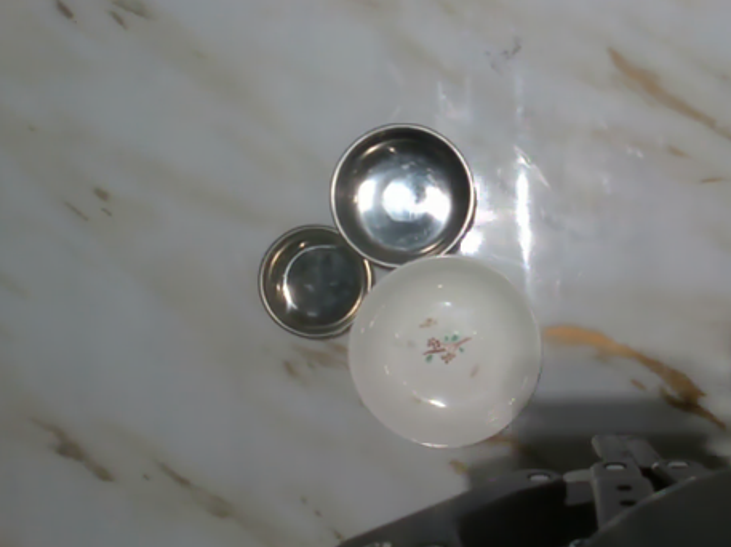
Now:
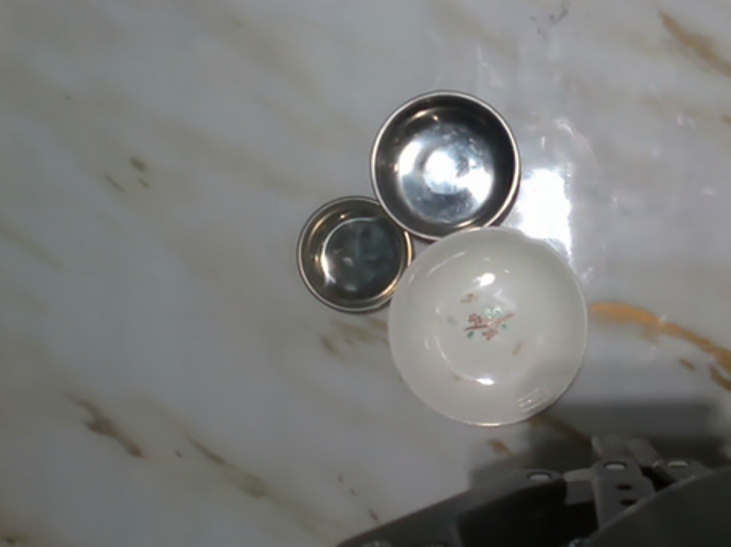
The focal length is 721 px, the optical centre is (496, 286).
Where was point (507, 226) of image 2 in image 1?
[463, 253]
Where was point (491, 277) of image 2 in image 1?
[449, 303]
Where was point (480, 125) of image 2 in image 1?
[436, 156]
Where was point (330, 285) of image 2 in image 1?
[292, 312]
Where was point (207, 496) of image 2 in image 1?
[173, 519]
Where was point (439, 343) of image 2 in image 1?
[398, 367]
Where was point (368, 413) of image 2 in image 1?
[331, 436]
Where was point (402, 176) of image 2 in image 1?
[361, 206]
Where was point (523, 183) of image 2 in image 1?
[479, 211]
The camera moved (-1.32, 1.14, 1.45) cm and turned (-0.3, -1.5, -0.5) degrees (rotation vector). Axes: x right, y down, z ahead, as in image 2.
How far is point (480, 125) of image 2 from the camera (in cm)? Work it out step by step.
Match in image 1: (436, 156)
Lens distortion: small
With the camera's turn undone = (436, 156) rotated by (0.3, 1.5, 0.5) degrees = (456, 152)
Shift in y = 152 − 125 = 27 px
Pixels from centre = 152 − 286 = -134 px
Depth = (focal length × move down − pixels from centre × move ahead) ÷ shift = (721 × 1.14 − (-134) × 1.45) ÷ 27 = (821.94 − (-194.3)) ÷ 27 = 1016.24 ÷ 27 = 37.6 cm
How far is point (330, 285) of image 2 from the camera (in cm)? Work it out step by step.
Match in image 1: (292, 312)
Lens distortion: small
With the camera's turn undone = (292, 312) rotated by (0.3, 1.5, 0.5) degrees = (312, 306)
Shift in y = 306 − 285 = 21 px
Pixels from centre = 306 − 286 = 20 px
Depth = (focal length × move down − pixels from centre × move ahead) ÷ shift = (721 × 1.14 − 20 × 1.45) ÷ 21 = (821.94 − 29) ÷ 21 = 792.94 ÷ 21 = 37.8 cm
